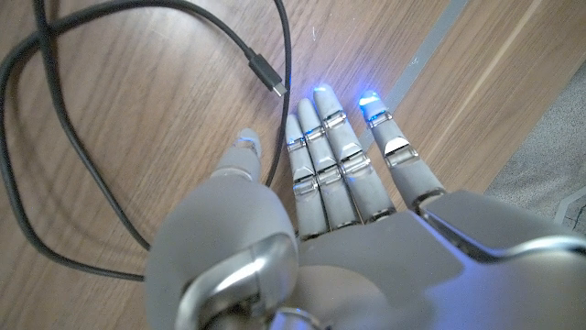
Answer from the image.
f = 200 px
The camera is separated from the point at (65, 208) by 14.4 centimetres.
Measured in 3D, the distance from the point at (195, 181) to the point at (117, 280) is 10.4 centimetres.
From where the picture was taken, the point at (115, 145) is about 14.2 centimetres away.
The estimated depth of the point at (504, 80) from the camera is 26.6 centimetres.
